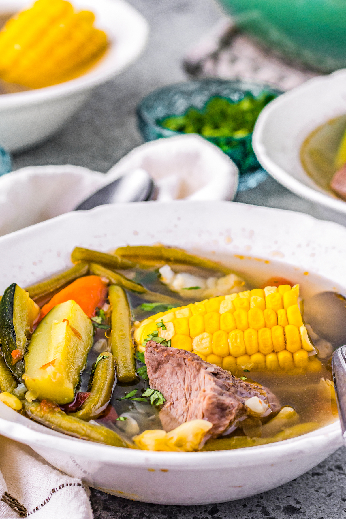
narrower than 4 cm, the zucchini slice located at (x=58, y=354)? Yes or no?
yes
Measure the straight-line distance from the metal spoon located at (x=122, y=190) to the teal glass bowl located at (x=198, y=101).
20.5 cm
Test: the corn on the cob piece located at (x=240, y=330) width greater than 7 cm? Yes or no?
no
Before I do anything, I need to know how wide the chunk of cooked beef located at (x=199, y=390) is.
3.4 cm
